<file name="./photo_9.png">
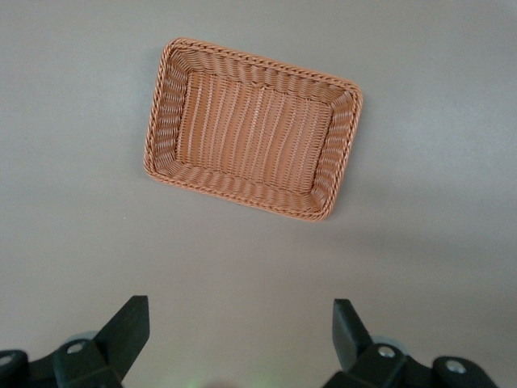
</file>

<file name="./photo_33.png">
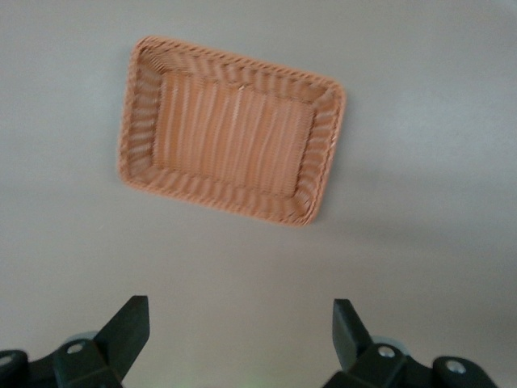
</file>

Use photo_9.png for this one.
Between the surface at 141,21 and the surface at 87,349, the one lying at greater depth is the surface at 141,21.
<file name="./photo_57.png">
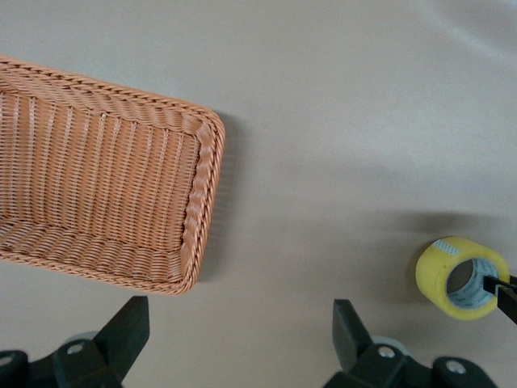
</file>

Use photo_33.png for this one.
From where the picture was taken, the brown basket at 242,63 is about 484 mm away.
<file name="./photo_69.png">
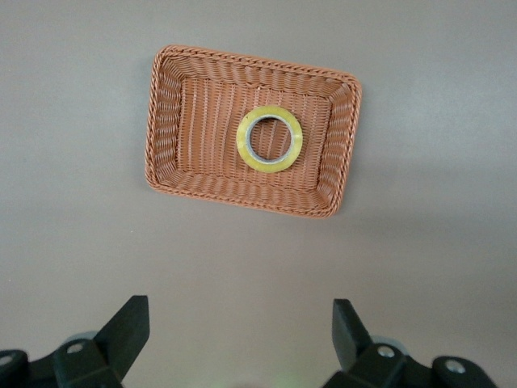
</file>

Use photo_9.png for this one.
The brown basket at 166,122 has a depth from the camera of 561 mm.
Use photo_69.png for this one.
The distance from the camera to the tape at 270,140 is 580 mm.
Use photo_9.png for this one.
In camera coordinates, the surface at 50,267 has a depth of 662 mm.
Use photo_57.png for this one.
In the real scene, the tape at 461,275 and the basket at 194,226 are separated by 416 mm, point to point.
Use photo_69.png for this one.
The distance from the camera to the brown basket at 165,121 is 552 mm.
